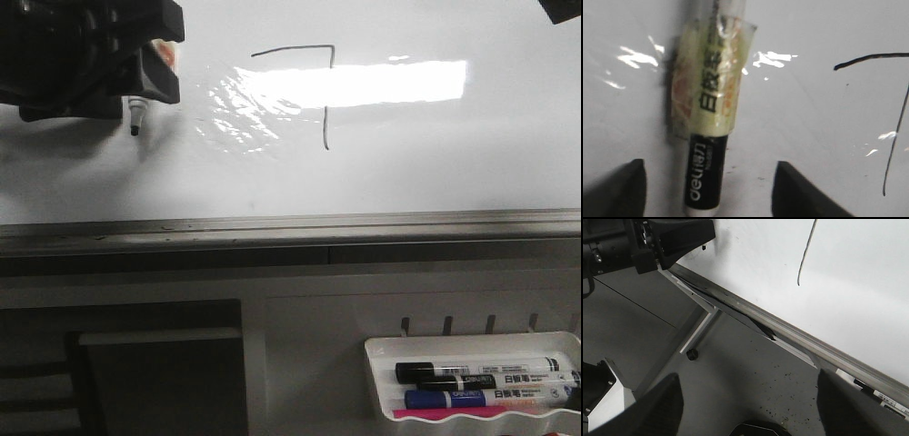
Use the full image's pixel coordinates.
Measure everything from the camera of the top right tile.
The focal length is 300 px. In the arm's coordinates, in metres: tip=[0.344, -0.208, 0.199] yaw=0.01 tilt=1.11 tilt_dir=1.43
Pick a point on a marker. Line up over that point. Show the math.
Marker: pixel (710, 115)
Where the gripper would land: (711, 182)
Error right in the picture ~ -0.010 m
Error up in the picture ~ 0.010 m
Picture right, in the arm's axes = (cos(yaw), sin(yaw)) = (cos(0.01), sin(0.01)) = (1.000, 0.010)
Picture up, in the arm's axes = (-sin(yaw), cos(yaw)) = (-0.010, 1.000)
Move = error right * picture right + error up * picture up = -0.010 * (1.000, 0.010) + 0.010 * (-0.010, 1.000) = (-0.010, 0.010) m
New position = tip + move = (0.344, -0.208) + (-0.010, 0.010) = (0.334, -0.198) m
Distance to move = sqrt((-0.010)**2 + 0.010**2) = 0.014 m
Lined up to begin with (within 0.02 m)? 0.014 < 0.02, so yes
